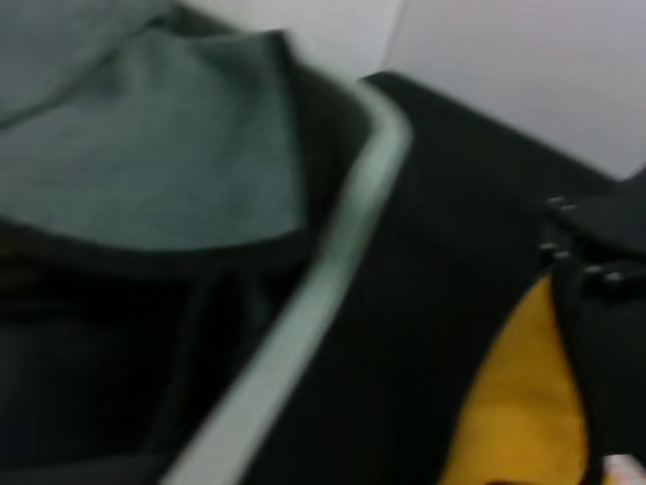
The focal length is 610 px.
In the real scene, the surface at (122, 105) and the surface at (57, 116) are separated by 2.2 cm, point to point.
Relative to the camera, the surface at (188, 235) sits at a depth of 16.8 cm.
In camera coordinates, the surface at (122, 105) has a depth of 19.8 cm.
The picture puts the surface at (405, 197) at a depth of 55.7 cm.
